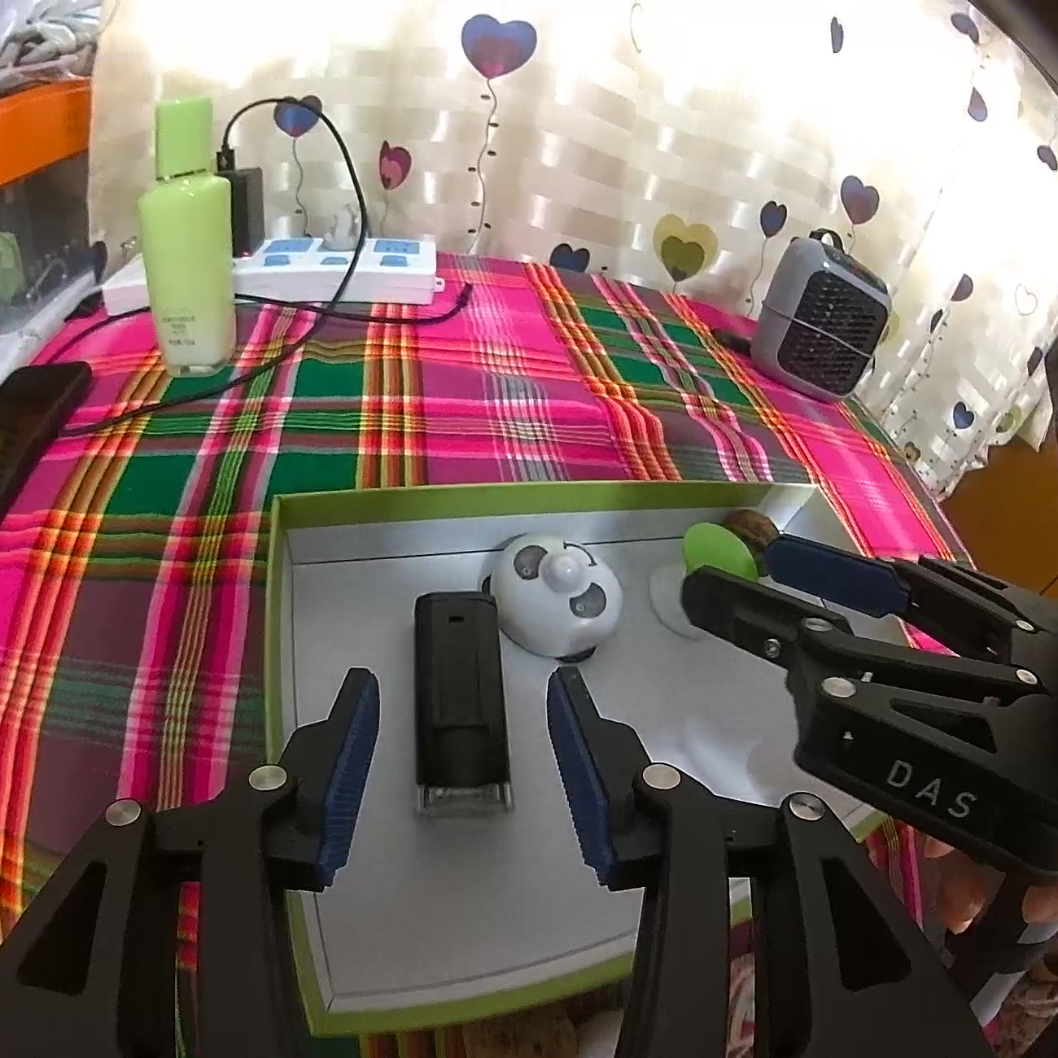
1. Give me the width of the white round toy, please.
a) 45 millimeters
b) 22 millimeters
a
